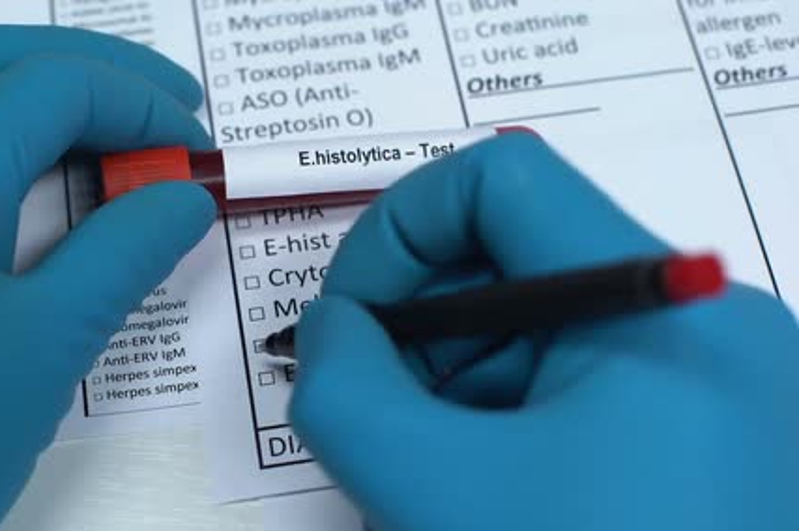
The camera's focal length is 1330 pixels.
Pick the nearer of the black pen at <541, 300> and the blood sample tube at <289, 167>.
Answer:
The black pen.
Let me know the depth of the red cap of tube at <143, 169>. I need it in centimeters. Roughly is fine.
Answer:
39 cm.
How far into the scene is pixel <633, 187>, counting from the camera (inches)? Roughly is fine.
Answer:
16 in.
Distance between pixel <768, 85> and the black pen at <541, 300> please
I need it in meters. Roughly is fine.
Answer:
0.18 m.
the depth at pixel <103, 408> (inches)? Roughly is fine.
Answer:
15 in.
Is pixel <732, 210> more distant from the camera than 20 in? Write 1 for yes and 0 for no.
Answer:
0
